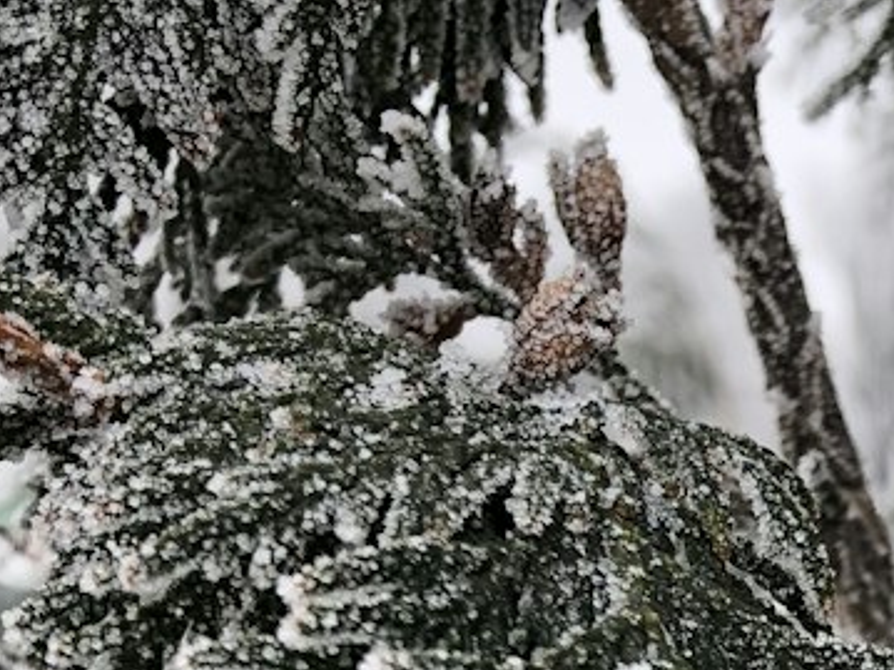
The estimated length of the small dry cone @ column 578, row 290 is 1.5 cm.
